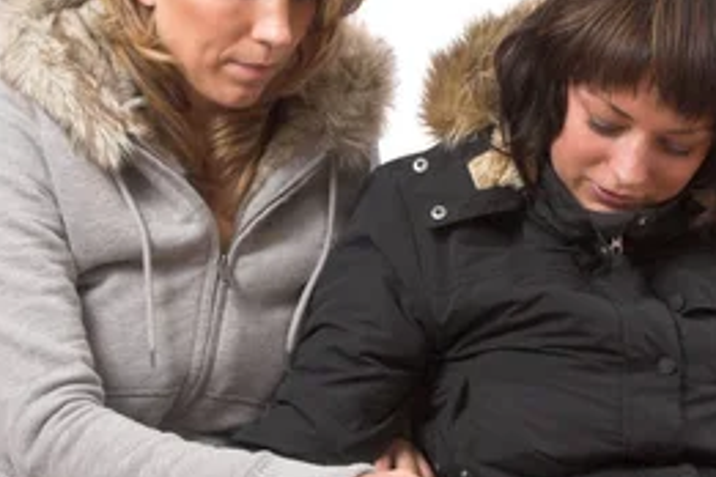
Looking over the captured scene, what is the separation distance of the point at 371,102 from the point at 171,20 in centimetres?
27

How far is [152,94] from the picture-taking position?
208 cm

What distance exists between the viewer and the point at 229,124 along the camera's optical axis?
216 cm

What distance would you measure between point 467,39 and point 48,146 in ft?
1.54

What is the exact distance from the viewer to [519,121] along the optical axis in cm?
206

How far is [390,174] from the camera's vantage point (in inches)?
83.3

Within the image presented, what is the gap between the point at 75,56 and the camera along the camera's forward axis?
2.08 metres

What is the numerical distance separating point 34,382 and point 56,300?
95 mm

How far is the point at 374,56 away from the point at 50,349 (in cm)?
50

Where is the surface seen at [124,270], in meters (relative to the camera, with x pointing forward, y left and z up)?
(2.10, 0.24, -0.03)

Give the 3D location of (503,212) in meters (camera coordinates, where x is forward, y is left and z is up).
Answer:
(2.05, -0.15, 0.03)

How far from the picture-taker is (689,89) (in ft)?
6.29

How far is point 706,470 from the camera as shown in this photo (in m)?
1.99

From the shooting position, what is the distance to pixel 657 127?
1.94 meters

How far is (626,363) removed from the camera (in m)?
1.99

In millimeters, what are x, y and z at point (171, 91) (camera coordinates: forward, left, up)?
(2105, 194, 153)

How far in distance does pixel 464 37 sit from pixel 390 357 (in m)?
0.39

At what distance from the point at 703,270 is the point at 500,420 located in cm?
26
